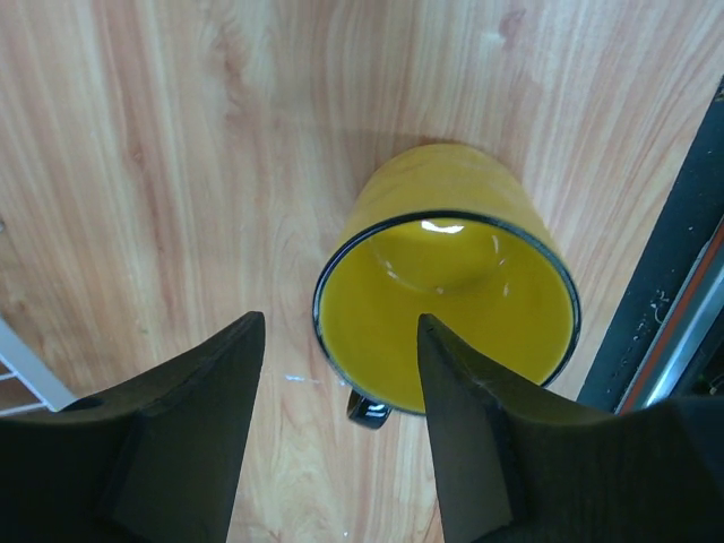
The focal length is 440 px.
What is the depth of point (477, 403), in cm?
7.7
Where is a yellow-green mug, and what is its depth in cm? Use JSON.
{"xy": [446, 238], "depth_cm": 22.2}
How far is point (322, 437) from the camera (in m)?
0.32
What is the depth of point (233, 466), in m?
0.11
